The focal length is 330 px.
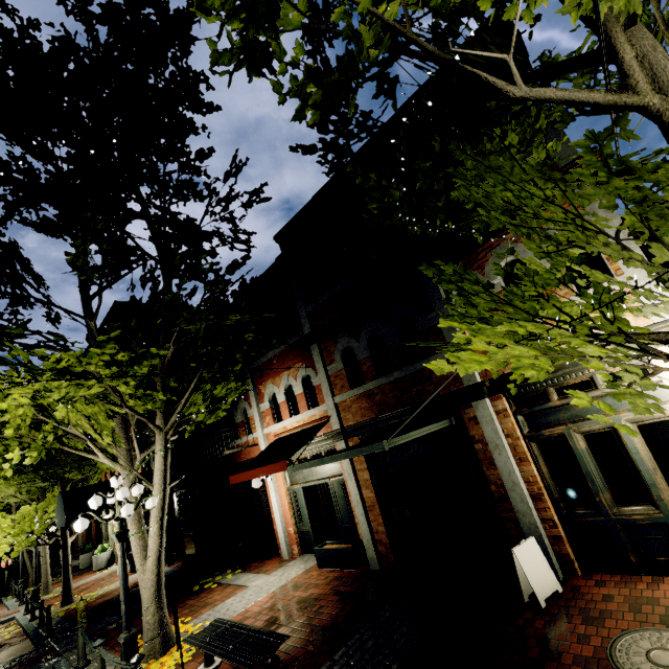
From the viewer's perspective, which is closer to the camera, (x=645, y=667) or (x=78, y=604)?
(x=645, y=667)

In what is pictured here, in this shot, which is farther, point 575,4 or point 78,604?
point 78,604

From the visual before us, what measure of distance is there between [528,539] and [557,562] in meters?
0.82

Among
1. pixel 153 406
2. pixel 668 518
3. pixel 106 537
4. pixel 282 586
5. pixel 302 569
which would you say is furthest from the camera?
pixel 106 537

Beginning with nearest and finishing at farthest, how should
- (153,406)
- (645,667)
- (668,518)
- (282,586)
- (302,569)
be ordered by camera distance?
(645,667) → (668,518) → (153,406) → (282,586) → (302,569)

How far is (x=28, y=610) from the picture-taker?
1395 cm

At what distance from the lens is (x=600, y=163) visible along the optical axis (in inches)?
72.3

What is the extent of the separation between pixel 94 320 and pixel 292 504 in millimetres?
8265

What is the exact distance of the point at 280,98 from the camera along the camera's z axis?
7.31 feet

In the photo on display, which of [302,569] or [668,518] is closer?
[668,518]

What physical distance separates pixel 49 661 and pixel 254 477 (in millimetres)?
6565

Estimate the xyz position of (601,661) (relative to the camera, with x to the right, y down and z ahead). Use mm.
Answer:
(3058, 3740, 3830)

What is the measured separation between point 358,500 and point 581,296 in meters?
8.06

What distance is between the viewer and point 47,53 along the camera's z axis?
22.3 ft

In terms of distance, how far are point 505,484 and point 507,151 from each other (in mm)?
5921

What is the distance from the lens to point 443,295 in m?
7.14

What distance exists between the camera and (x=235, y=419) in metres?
13.8

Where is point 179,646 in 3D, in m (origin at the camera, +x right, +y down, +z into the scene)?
(-1.68, 3.38, 3.62)

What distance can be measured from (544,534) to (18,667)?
13.3 m

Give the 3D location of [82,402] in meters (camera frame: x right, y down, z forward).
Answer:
(-5.27, 1.43, 6.98)

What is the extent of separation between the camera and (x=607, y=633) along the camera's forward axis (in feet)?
13.7

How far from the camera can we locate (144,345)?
10531mm

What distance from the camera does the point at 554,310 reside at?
12.1 feet
